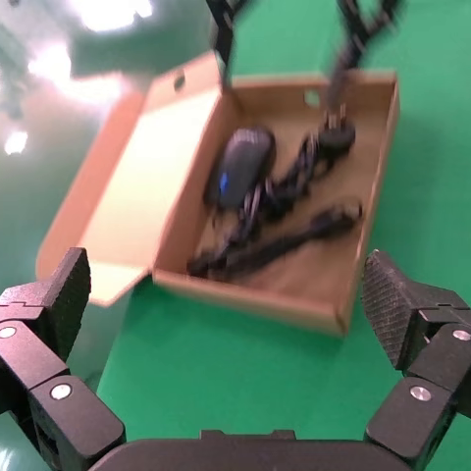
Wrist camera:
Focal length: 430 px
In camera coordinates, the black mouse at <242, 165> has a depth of 45.2 centimetres.
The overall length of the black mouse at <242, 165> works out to 10.0 centimetres.
